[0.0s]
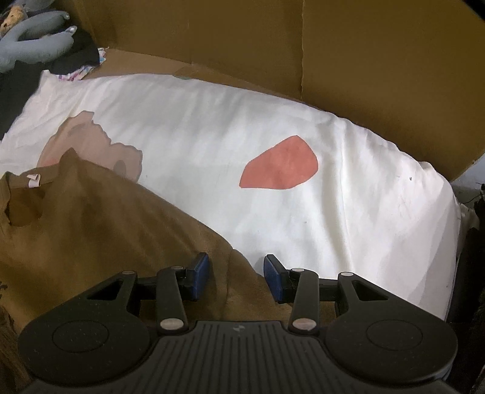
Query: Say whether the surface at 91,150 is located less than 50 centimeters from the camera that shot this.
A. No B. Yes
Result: B
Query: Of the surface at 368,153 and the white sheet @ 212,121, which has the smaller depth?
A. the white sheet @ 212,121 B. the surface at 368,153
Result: B
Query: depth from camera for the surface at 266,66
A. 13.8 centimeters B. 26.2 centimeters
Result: B
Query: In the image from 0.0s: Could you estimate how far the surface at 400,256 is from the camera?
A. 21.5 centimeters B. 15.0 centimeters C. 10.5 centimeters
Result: B
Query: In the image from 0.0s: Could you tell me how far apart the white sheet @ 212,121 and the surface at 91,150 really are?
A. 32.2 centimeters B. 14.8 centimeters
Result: B
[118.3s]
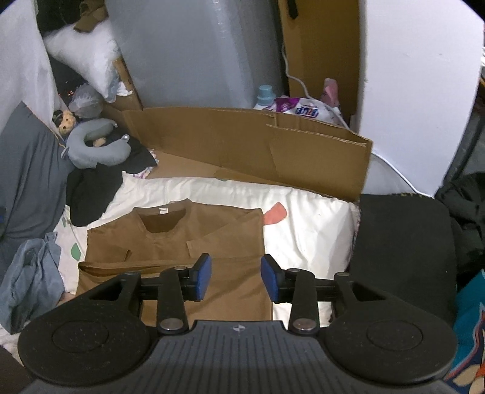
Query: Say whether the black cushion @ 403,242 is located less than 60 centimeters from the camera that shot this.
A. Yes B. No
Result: A
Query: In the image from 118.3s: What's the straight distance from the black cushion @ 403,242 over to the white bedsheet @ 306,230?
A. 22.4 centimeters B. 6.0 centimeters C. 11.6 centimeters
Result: A
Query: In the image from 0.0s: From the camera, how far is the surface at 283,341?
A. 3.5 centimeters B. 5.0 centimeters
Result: B
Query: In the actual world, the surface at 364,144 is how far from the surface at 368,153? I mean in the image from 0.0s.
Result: 1.3 centimeters
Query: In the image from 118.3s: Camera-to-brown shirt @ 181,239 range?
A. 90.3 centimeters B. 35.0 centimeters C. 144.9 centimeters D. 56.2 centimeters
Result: D
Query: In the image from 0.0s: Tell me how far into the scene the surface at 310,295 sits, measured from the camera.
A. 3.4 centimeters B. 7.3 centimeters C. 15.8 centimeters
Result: B
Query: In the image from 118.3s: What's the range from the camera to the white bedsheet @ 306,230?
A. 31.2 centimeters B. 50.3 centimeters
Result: B
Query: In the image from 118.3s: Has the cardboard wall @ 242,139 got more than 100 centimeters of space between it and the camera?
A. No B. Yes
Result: A
